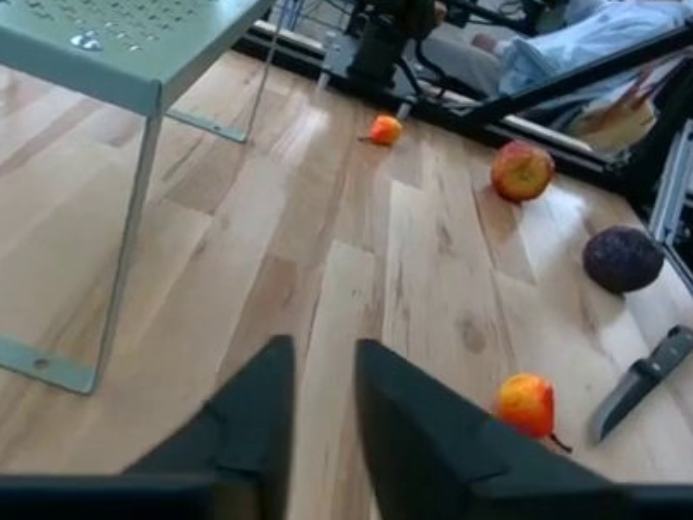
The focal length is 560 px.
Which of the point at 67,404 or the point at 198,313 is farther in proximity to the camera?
the point at 198,313

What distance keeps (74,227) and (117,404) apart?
135 mm

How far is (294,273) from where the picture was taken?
0.374 metres

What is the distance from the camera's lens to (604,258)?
52.7cm

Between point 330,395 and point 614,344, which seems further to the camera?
point 614,344

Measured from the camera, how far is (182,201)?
0.391 metres

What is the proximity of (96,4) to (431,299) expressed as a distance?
0.289 meters

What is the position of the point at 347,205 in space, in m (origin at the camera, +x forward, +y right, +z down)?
(0.479, -0.001, -0.046)

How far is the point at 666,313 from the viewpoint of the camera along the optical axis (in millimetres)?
536

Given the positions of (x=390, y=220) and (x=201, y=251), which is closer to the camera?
(x=201, y=251)

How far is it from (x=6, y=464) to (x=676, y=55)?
79.5cm

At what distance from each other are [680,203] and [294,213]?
508 mm

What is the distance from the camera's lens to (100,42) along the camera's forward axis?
0.571 feet

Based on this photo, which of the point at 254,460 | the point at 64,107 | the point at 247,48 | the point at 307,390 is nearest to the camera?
the point at 254,460

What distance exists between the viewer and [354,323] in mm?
359

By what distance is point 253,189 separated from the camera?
0.440 meters

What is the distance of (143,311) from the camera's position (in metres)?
0.296

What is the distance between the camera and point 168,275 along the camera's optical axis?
0.327 m

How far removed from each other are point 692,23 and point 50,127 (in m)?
0.706

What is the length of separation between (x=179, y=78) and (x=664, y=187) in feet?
2.243

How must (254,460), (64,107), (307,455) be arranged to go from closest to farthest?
(254,460), (307,455), (64,107)

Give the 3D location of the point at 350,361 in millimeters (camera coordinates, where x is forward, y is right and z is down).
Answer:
(330, 1, 60)

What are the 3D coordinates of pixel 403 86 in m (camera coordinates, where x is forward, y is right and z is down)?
(0.733, 0.070, -0.222)
